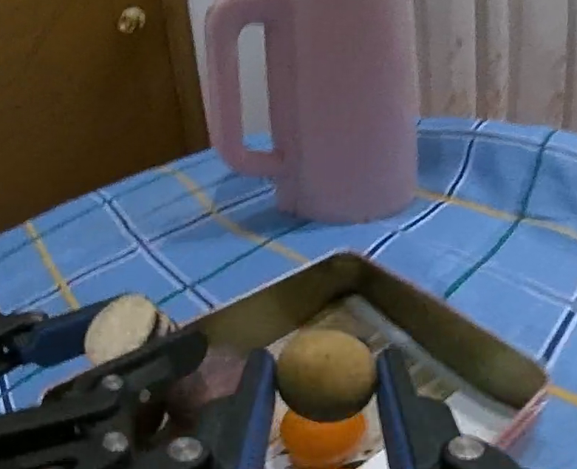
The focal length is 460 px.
I'm trying to tell which is farther from the camera, pixel <170, 463> or pixel <453, 193>. -> pixel <453, 193>
Based on this photo, what's the distance between pixel <445, 286> and pixel <170, 463> (millimetres)? Roughly is fine. -> 253 mm
Please tell me the depth of pixel <569, 89> as seen from the camera. (in millimetres) Roughly is fine. -> 1058 mm
Report the depth value at pixel <509, 50>. (in millimetres) Roughly is fine. -> 1012 mm
